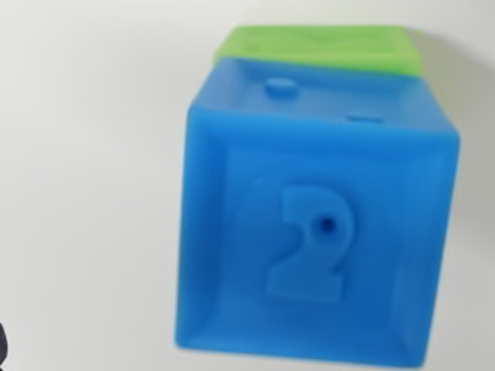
Not the length, the width: how wide is the blue cube located at x=320, y=172, in cm? Use a full sentence.
=> Width-wise, the blue cube located at x=320, y=172 comes in at 5.3 cm.
What is the distance between the camera and the blue cube located at x=320, y=172, in cm? Use a full sentence.
=> From the lens, the blue cube located at x=320, y=172 is about 15.2 cm away.
